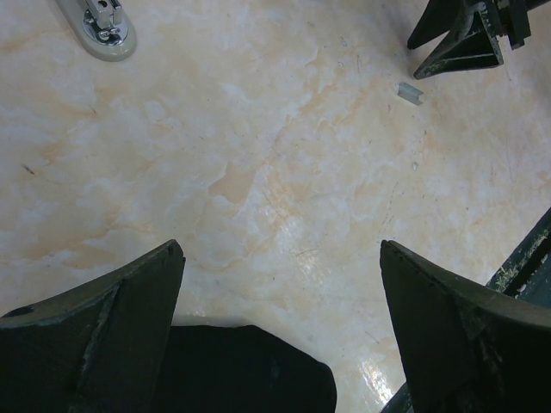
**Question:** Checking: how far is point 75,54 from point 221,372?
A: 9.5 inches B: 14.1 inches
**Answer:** A

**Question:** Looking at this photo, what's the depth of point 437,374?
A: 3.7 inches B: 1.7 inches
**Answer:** A

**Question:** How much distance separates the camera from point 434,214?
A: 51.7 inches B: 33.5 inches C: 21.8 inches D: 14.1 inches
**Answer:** D

